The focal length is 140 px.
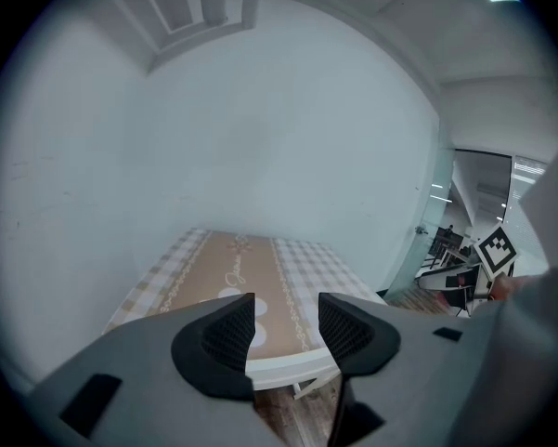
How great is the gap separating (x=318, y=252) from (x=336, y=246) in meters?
0.34

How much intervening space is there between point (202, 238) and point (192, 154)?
0.42 metres

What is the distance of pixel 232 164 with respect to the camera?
26.48 inches

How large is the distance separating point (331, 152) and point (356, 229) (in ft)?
1.94

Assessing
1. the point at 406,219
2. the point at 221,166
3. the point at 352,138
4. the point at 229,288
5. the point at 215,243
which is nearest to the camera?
the point at 229,288

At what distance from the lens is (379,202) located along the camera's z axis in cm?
96.2

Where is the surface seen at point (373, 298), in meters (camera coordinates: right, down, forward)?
(0.341, 0.274, 0.409)

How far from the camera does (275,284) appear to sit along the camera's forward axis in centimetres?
41.9

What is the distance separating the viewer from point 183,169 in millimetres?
625

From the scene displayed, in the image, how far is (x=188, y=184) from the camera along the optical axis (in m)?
0.65

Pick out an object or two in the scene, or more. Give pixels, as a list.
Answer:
- rail (283, 368)

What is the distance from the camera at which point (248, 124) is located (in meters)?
0.62

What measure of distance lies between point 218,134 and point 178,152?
22.4 cm

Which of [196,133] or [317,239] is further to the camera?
[317,239]

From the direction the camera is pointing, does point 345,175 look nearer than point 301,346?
No

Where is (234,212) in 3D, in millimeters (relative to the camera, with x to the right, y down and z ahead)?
(-242, -61, 746)

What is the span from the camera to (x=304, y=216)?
846 millimetres

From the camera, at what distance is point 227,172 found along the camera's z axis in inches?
26.76
